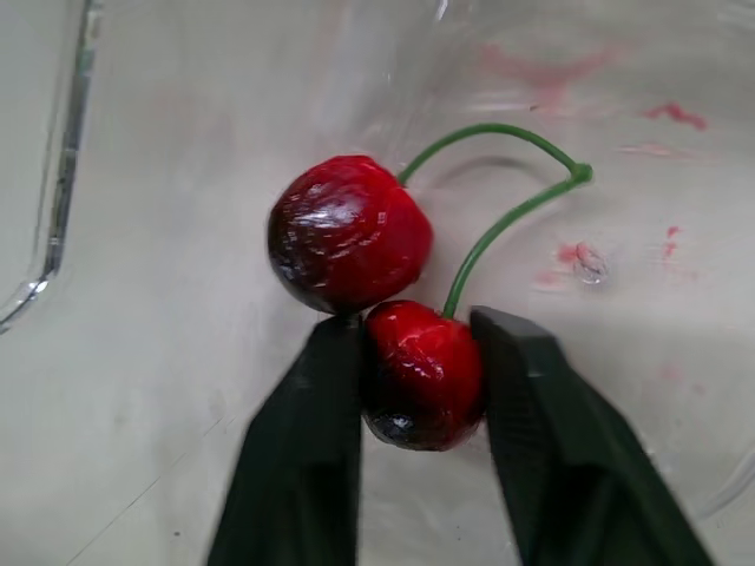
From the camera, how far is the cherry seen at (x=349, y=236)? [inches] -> approximately 3.3 in
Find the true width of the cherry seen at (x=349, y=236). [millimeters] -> approximately 29 mm
